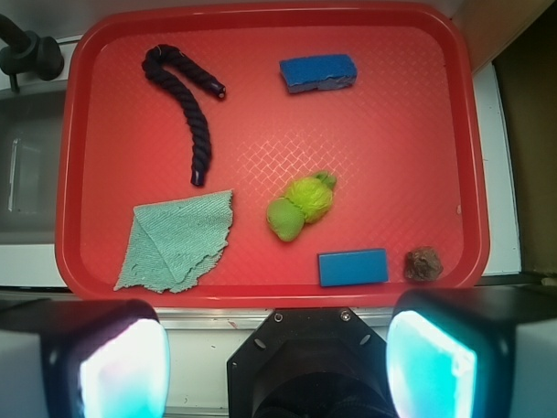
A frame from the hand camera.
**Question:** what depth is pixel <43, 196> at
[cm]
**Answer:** Close to 30.0cm.

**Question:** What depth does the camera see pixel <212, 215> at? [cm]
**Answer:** Somewhere near 28.4cm.

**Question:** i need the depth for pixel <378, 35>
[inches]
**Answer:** That's 12.6in.

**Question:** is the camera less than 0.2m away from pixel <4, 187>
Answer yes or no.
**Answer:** No

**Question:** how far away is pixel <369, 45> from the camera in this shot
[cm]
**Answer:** Approximately 31.7cm.

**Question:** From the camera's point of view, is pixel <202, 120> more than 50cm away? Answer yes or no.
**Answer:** No

